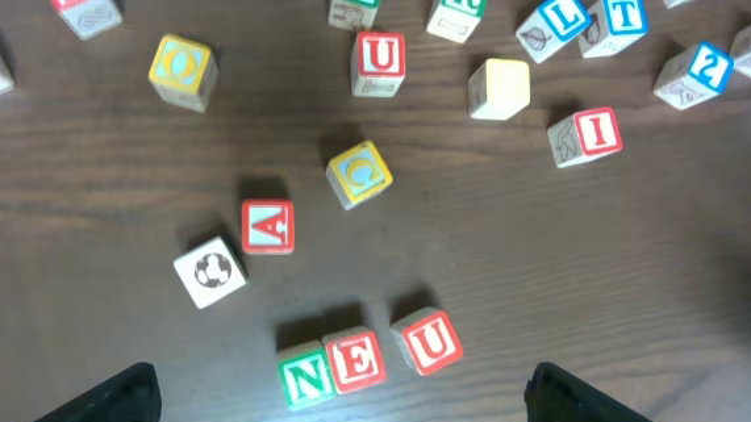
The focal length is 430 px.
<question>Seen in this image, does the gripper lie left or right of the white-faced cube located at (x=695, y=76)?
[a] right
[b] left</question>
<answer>[b]</answer>
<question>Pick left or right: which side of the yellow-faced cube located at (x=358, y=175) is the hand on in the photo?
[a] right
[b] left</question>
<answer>[b]</answer>
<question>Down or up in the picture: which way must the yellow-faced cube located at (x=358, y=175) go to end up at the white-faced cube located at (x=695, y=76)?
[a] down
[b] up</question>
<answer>[b]</answer>
